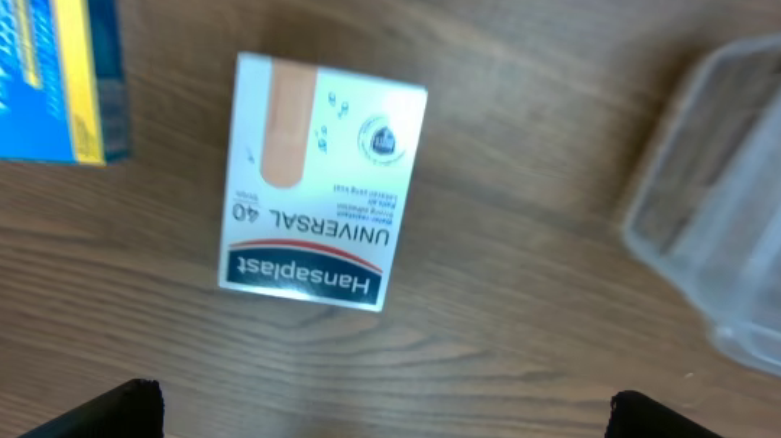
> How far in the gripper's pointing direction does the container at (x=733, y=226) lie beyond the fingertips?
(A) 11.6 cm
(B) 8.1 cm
B
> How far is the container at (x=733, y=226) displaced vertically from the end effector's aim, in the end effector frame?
0.5 cm up
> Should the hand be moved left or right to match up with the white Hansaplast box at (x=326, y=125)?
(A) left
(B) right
A
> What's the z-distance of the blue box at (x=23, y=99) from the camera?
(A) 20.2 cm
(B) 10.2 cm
A
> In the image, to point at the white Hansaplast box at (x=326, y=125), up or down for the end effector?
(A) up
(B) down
A
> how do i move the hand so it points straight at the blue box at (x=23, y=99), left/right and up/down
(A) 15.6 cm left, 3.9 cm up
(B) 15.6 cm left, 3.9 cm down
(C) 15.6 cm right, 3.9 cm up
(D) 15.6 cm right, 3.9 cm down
A
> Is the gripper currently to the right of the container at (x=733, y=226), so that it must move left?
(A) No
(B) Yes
A
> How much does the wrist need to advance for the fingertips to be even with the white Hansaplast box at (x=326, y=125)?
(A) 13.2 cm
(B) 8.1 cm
A
